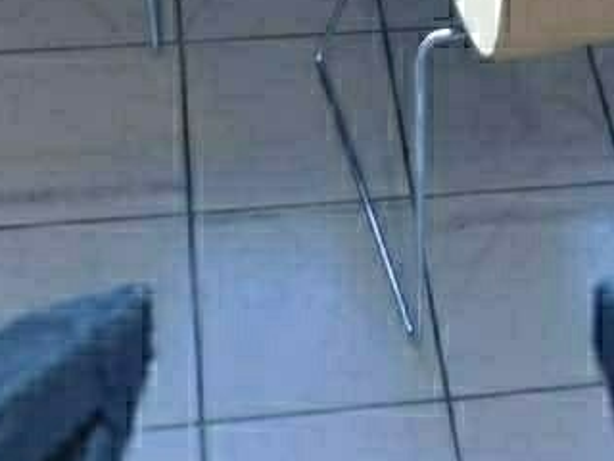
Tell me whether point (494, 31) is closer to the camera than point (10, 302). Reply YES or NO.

YES

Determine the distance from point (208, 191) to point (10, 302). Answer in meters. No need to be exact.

~0.3 m

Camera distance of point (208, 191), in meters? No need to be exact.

~1.6 m

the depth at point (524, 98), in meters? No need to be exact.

~1.6 m

